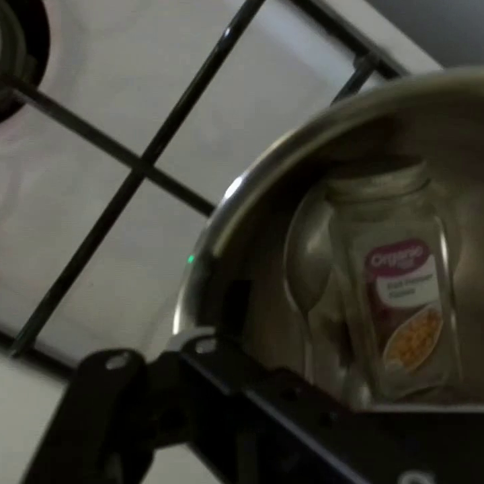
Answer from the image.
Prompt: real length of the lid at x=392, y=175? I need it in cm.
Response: 3.5 cm end to end.

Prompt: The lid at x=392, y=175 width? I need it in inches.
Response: My estimate is 0.5 in.

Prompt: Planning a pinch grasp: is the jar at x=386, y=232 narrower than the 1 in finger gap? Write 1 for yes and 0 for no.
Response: 0

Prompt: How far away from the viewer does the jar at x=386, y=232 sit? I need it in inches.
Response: Looks like 6.8 in.

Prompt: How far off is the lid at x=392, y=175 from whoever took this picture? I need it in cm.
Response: I'd say 16.6 cm.

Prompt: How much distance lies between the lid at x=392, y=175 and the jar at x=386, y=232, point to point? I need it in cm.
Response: About 2.1 cm apart.

